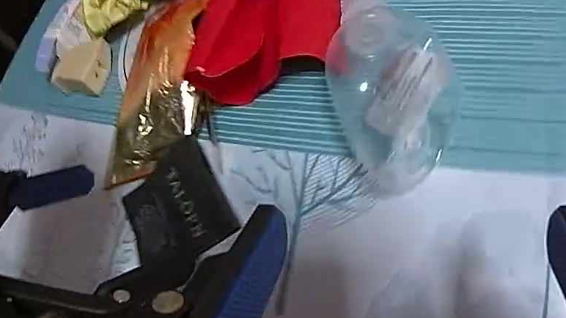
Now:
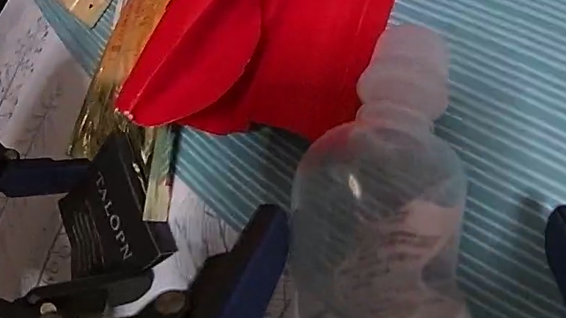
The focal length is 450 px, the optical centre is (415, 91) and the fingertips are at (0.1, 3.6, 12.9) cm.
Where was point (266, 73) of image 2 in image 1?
[272, 53]
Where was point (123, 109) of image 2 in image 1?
[197, 79]
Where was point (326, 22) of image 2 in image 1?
[307, 10]
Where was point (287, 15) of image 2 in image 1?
[278, 15]
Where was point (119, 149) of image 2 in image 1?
[191, 140]
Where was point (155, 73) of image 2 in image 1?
[208, 56]
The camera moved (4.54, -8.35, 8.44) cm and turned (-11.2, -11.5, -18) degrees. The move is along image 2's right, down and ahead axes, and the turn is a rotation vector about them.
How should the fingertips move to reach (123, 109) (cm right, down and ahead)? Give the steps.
Match in image 1: (197, 79)
Lens distortion: too large to triangulate
Depth ≈ 12.6 cm
Right of the camera ≈ -9.7 cm
Down from the camera ≈ 0.6 cm
From the fingertips = (right, down, depth) - fingertips = (-9.7, 0.6, 12.6) - (0.1, 3.6, 12.9) = (-9.8, -3.0, -0.3) cm
Would the fingertips close on that exact spot? no
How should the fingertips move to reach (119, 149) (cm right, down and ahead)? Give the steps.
Match in image 1: (191, 140)
Lens distortion: too large to triangulate
Depth ≈ 16.2 cm
Right of the camera ≈ -12.8 cm
Down from the camera ≈ 2.5 cm
From the fingertips = (right, down, depth) - fingertips = (-12.8, 2.5, 16.2) - (0.1, 3.6, 12.9) = (-12.9, -1.1, 3.3) cm
Would the fingertips close on that exact spot? no
